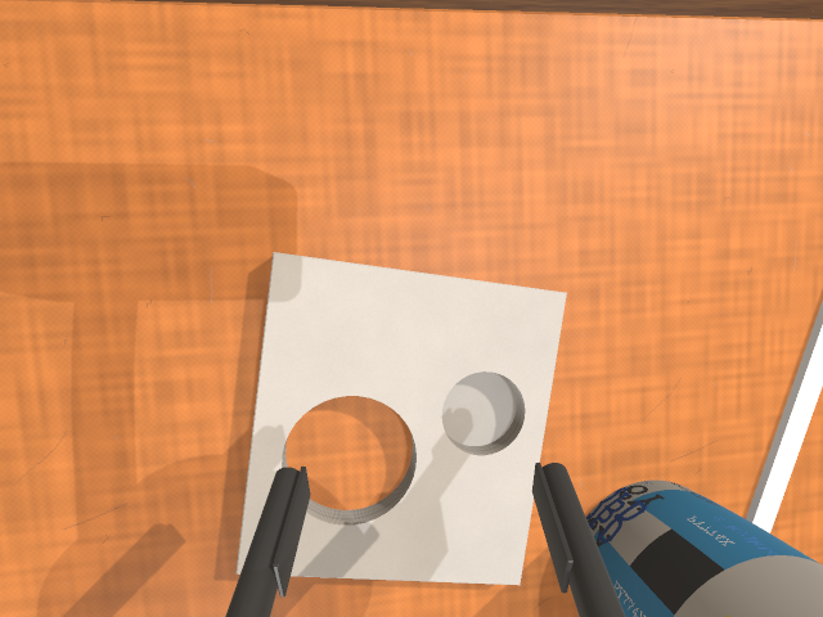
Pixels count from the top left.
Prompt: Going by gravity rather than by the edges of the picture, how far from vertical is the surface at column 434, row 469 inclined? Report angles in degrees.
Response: About 90 deg

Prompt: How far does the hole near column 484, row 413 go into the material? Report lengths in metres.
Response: About 0.009 m

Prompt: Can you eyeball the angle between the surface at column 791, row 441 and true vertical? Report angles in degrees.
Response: About 90 deg

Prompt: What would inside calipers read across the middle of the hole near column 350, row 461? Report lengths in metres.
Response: About 0.051 m

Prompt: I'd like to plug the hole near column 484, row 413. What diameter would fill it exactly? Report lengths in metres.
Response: About 0.034 m

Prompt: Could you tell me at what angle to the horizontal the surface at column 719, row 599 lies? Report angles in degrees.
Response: About 90 deg

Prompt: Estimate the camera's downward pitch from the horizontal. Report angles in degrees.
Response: About 81 deg

